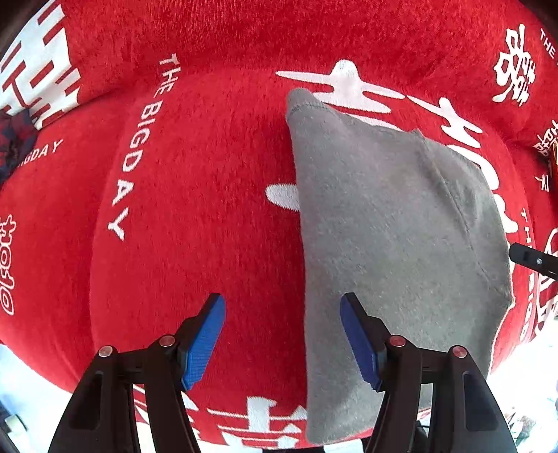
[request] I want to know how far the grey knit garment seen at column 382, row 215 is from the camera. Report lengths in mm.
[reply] 140 mm.
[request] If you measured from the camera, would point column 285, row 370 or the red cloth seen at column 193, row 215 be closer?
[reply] Point column 285, row 370 sits closer.
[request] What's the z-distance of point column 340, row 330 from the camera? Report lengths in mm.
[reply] Roughly 123 mm from the viewpoint.
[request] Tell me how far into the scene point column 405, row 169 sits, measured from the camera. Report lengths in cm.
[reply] About 16.1 cm from the camera.
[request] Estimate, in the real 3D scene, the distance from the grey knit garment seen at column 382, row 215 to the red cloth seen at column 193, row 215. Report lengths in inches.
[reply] I get 6.2 in.
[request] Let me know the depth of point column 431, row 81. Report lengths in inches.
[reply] Looks like 9.4 in.
